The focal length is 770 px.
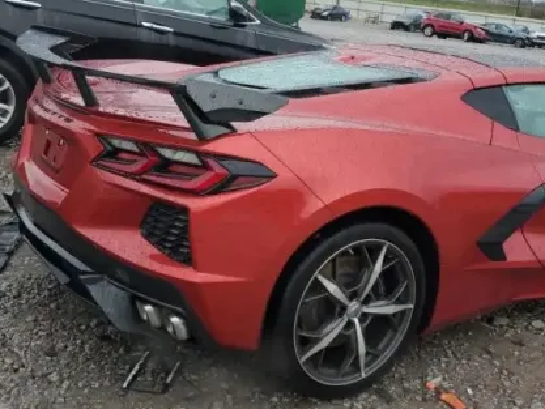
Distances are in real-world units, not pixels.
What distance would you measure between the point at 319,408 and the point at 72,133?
145cm

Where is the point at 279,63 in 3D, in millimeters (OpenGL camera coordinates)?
(34, 698, -3820)

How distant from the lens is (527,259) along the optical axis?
11.5ft

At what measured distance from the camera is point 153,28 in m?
6.57

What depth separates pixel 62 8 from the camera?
20.9 feet

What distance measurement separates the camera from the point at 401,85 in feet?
10.8

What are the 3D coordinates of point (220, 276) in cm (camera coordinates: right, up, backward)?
(-18, -25, -270)

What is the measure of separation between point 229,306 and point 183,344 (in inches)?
11.4

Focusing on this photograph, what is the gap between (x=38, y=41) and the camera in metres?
3.36

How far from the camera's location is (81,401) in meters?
3.09

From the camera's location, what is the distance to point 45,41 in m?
3.38

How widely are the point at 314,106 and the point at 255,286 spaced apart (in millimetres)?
779

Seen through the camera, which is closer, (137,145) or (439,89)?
(137,145)

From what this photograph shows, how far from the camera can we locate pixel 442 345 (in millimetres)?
3706

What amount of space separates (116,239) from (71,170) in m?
0.36

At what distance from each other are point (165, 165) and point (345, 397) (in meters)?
1.22

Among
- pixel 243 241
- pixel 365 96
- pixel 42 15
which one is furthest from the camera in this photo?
pixel 42 15

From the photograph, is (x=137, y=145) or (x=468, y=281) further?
(x=468, y=281)

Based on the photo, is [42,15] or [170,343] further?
[42,15]

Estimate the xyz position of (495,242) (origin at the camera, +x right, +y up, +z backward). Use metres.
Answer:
(0.99, -0.17, -3.36)

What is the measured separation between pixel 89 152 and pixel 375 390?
1528 millimetres

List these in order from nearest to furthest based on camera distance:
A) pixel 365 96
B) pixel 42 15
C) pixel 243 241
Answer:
pixel 243 241 < pixel 365 96 < pixel 42 15

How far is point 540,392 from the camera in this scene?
11.0 ft
